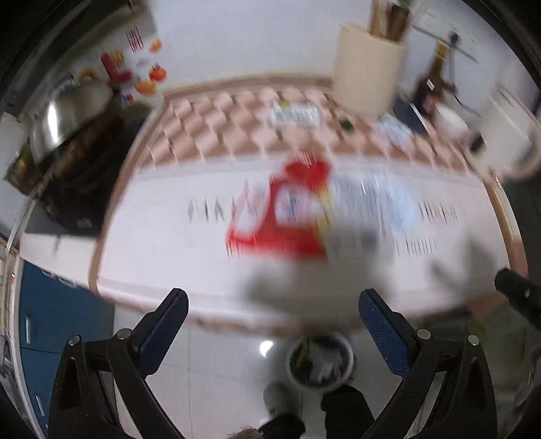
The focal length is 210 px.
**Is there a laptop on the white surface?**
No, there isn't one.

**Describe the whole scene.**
This is a kitchen seen from above a white worktop, with a red cloth and a pale grey cloth lying on it. A checkered strip runs along the back, with a cream cylindrical holder and a dark bottle near it. There are blue cabinet fronts at the lower left, and two dark gripper jaws reach in from the bottom of the view.

**Depth of the point located at (161, 250) from the viewer, in mm? Just the number.**
320

**closest to cam between the spot at pixel (394, 145) and the round white-rimmed waste bin located at (319, 363)?**
spot at pixel (394, 145)

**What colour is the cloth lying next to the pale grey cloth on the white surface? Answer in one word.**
Red

**From the camera, how far is the spot at pixel (271, 83), in mm? Just the number.**
502

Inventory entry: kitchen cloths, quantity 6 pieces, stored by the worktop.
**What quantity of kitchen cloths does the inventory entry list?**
The entry lists 6 pieces.

